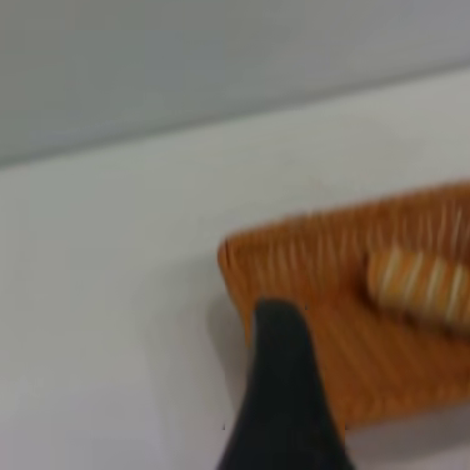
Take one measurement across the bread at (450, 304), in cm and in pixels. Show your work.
Real size ≈ 5.5 cm
Endpoints: (444, 326), (461, 265)
Size in pixels = √((461 − 444)² + (326 − 265)²) = 63 px
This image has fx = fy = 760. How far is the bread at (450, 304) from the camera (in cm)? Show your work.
Depth = focal length × real size ÷ size in pixels = 760 × 5.5 ÷ 63 = 66.3 cm
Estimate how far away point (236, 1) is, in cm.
86.6
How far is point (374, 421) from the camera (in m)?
0.539
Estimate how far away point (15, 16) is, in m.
0.793
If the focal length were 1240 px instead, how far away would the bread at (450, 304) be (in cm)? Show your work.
Depth = focal length × real size ÷ size in pixels = 1240 × 5.5 ÷ 63 = 108.3 cm
